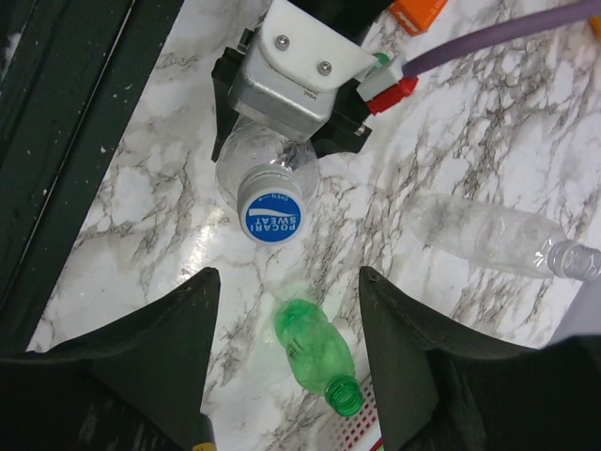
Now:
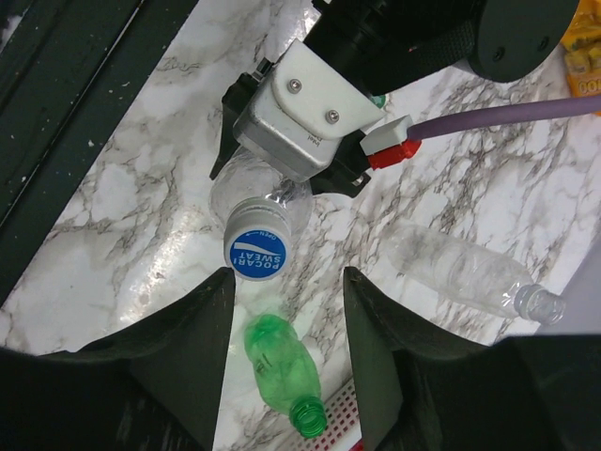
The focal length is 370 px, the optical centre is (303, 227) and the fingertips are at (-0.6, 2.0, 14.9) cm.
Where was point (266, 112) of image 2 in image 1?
[258, 73]
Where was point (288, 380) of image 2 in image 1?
[321, 362]
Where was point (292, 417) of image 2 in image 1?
[328, 397]
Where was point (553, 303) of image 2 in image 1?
[590, 258]
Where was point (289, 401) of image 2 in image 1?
[324, 382]
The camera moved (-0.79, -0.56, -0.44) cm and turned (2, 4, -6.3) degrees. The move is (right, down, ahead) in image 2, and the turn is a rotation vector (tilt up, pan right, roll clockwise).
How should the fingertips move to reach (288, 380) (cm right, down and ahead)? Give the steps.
In image 1: (321, 362)
Lens distortion: small
Without the rotation = (321, 362) rotated by (-2, -4, 6.3) degrees = (279, 377)
Parallax in x = 279 − 288 = -9 px, too small to triangulate
Depth by eye ≈ 33.9 cm
Right of the camera = (x − centre x) × depth ÷ focal length = (288 − 303) × 33.9 ÷ 370 = -1.4 cm
Down from the camera = (y − centre y) × depth ÷ focal length = (380 − 227) × 33.9 ÷ 370 = 14.0 cm
Offset = (right, down, depth) − fingertips = (-1.4, 14.0, 33.9) − (-0.6, 2.0, 14.9) = (-0.8, 12.0, 19.0) cm
Is that point where the fingertips would close? no
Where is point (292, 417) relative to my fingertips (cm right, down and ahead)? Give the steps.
In image 1: (328, 397)
Lens distortion: small
Without the rotation = (328, 397) rotated by (-2, -4, 6.3) degrees = (283, 413)
Parallax in x = 283 − 292 = -9 px, too small to triangulate
Depth by eye ≈ 31.5 cm
Right of the camera = (x − centre x) × depth ÷ focal length = (292 − 303) × 31.5 ÷ 370 = -0.9 cm
Down from the camera = (y − centre y) × depth ÷ focal length = (417 − 227) × 31.5 ÷ 370 = 16.2 cm
Offset = (right, down, depth) − fingertips = (-0.9, 16.2, 31.5) − (-0.6, 2.0, 14.9) = (-0.3, 14.2, 16.6) cm
Is that point where the fingertips would close? no
